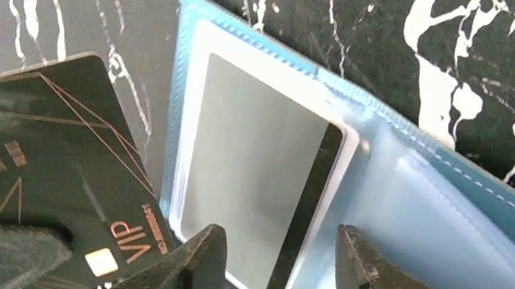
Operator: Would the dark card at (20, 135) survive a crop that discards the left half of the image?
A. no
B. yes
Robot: A. no
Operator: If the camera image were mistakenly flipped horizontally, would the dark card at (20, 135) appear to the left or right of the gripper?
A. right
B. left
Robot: A. right
